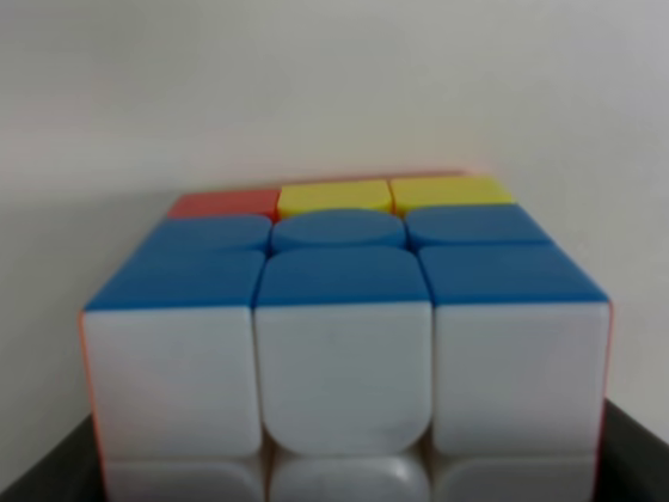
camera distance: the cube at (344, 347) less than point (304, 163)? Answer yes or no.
Yes.
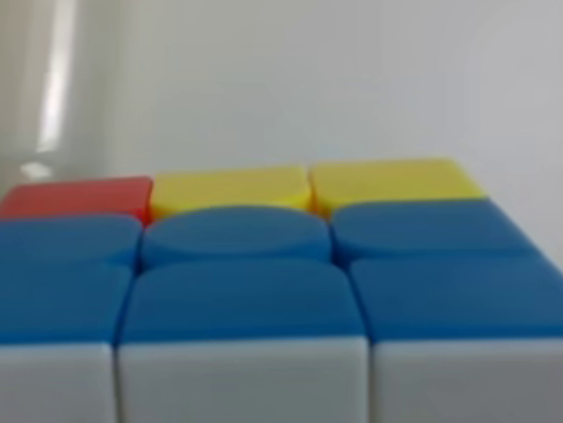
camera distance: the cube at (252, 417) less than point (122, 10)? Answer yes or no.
Yes.
